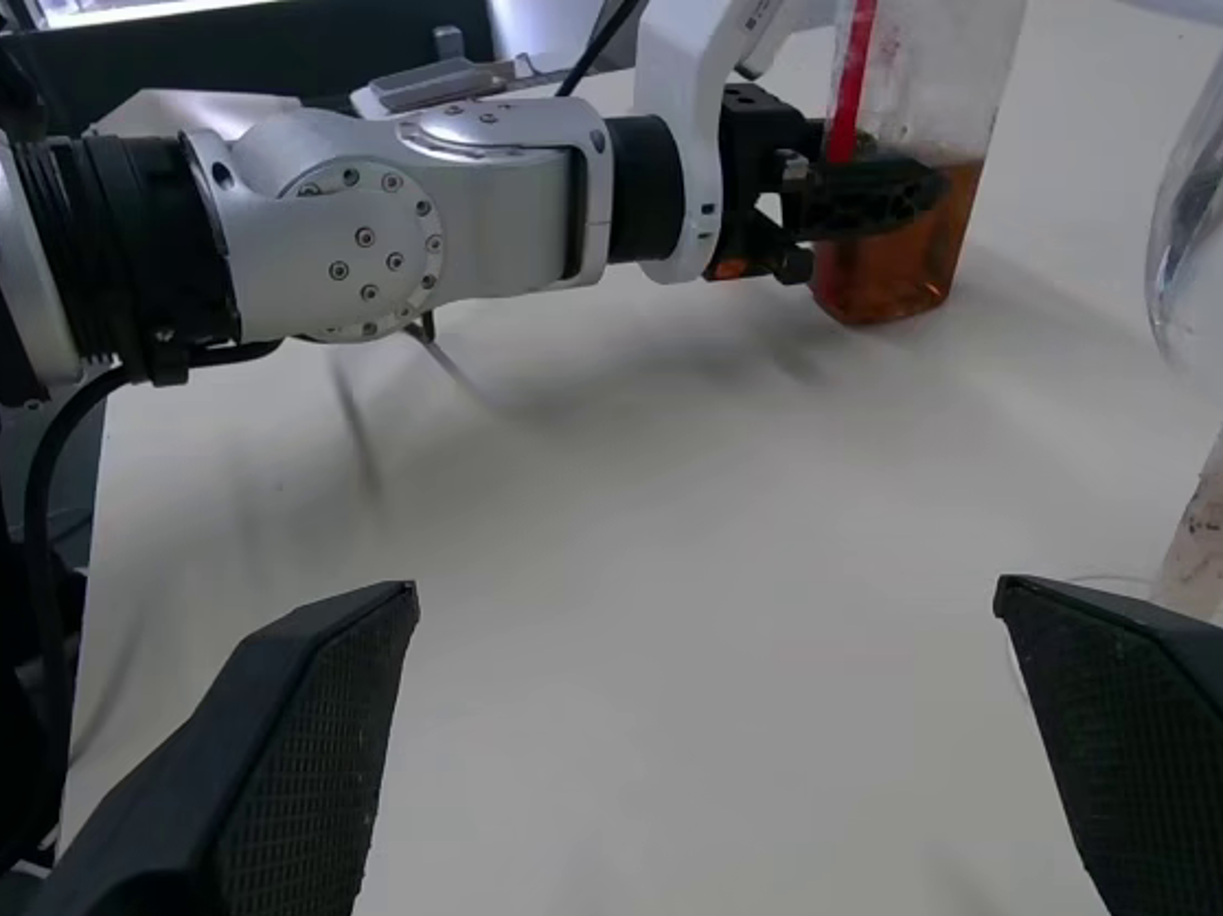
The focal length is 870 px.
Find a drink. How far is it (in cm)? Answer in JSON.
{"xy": [890, 244], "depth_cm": 34.5}
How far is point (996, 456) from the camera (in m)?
0.292
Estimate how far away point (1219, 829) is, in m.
0.066
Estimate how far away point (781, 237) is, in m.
0.322
